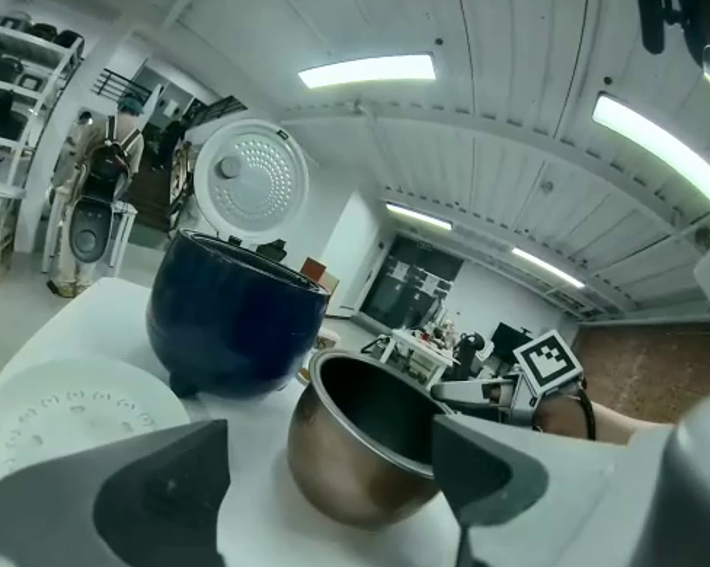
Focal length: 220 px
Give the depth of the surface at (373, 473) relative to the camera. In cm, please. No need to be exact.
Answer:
14cm
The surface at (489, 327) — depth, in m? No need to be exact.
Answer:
4.44m
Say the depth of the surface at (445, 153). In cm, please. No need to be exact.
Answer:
246cm
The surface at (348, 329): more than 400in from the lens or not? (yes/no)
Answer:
No
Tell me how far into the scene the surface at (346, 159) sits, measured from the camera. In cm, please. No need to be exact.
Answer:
363cm
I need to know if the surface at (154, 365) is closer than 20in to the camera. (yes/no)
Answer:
Yes
